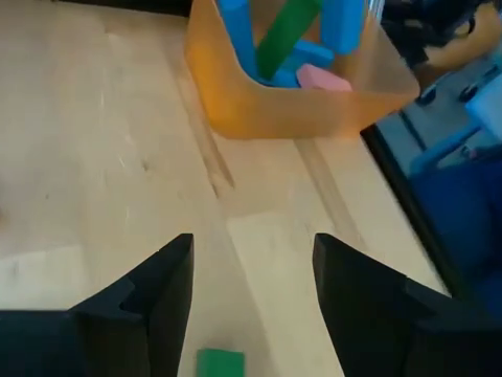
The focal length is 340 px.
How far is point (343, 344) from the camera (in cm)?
8.3
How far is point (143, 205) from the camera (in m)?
0.217
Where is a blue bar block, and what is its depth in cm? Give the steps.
Position in the image: (338, 19)
Endpoints: (321, 27), (362, 27)
Size in the image = 362 - 321 = 41 px
True size ~ 2.5 cm
Depth = focal length * true size / size in the image = 340 * 2.5 / 41 = 20.7 cm
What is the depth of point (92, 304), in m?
0.062
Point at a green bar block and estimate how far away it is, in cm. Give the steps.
Position in the image: (277, 38)
Endpoints: (272, 24), (295, 42)
Size in the image = sqrt((295 - 272)**2 + (42 - 24)**2) = 29 px
True size ~ 2.3 cm
Depth = focal length * true size / size in the image = 340 * 2.3 / 29 = 27.0 cm
